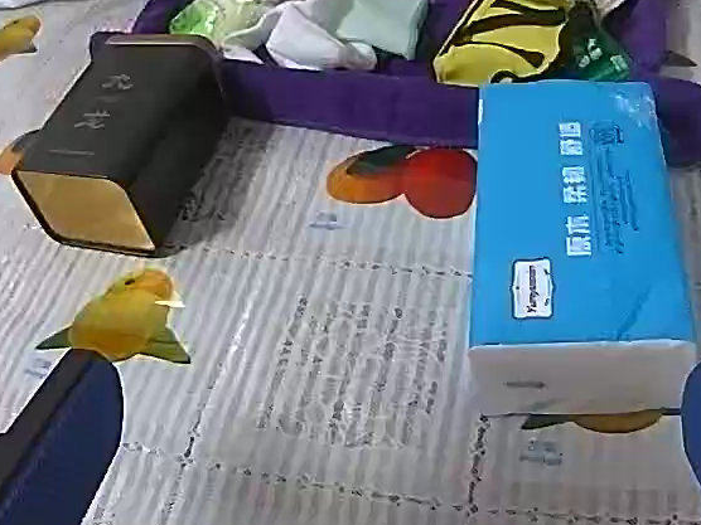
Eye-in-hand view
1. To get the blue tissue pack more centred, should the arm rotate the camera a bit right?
yes
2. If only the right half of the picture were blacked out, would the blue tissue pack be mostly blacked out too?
yes
